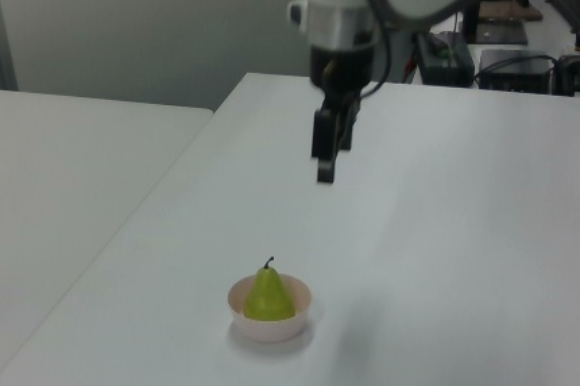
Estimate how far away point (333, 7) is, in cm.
92.0
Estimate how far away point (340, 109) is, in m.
0.99
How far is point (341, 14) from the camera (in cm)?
92.0
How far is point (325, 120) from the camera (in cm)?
97.6
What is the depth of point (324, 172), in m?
1.03
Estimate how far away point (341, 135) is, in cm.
100.9
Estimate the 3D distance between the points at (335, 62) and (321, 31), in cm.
4.3
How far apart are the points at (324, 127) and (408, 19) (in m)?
0.18
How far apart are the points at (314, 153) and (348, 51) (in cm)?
12.4
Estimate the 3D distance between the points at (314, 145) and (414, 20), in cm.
20.8
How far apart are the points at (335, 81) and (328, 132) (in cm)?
6.0
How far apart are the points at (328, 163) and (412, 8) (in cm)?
24.7
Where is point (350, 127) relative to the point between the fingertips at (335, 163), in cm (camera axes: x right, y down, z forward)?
2.1, -5.0, 1.0
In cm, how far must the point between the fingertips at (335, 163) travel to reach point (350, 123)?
5.9
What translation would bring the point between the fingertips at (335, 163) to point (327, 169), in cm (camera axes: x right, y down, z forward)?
-1.9, 1.6, -5.5
